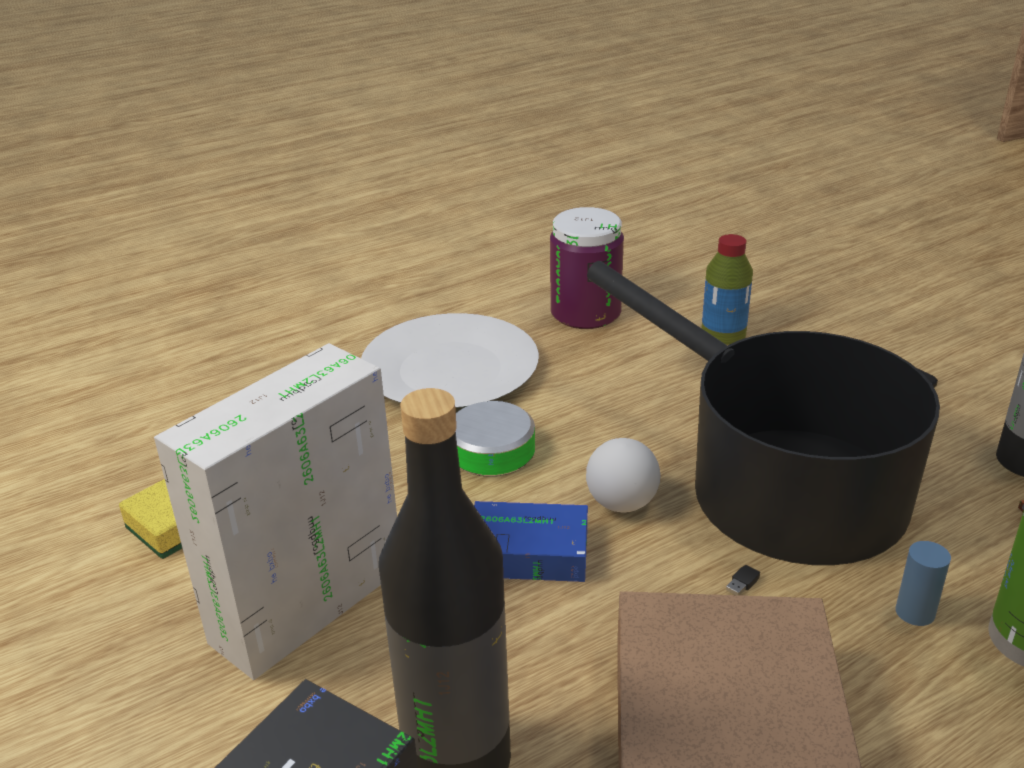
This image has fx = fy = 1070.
Input: what depth is the bottle at 445,603 at
[cm] Return JSON.
Output: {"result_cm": 61.9}
Input: How far does the camera sit from the can at 494,438? [cm] Return JSON.
Output: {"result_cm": 100.9}
Input: Tell me the distance between the camera and the plate at 453,357. [cm] Return JSON.
Output: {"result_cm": 119.1}
Input: Tell me which of pixel 373,362 and pixel 702,605 is more distant from the lens. Return JSON.
Output: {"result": "pixel 373,362"}
